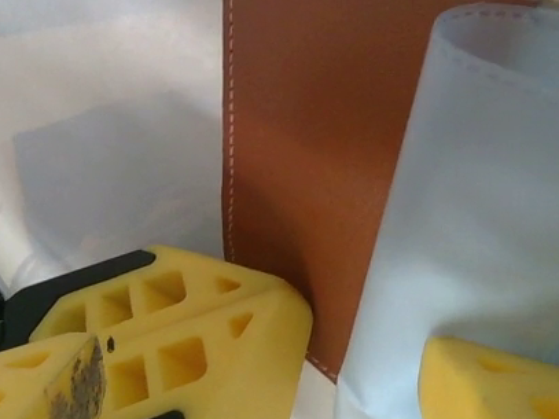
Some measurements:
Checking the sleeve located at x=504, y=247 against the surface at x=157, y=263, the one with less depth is the sleeve located at x=504, y=247.
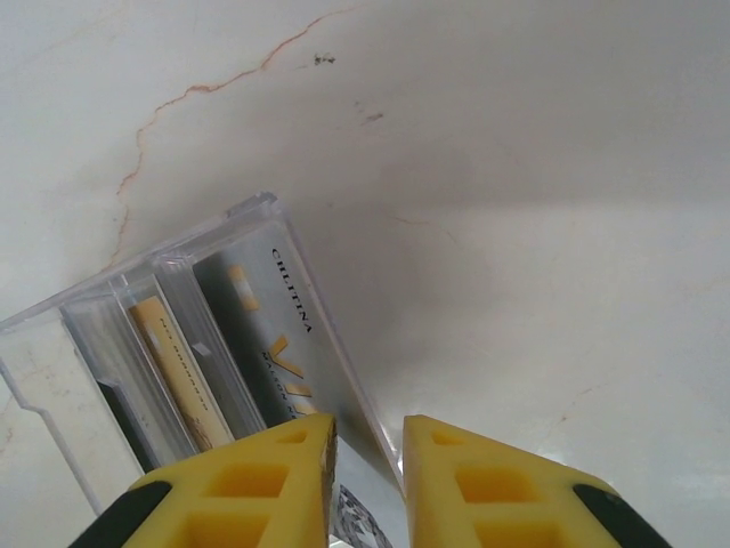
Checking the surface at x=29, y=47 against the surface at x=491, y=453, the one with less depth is the surface at x=491, y=453.
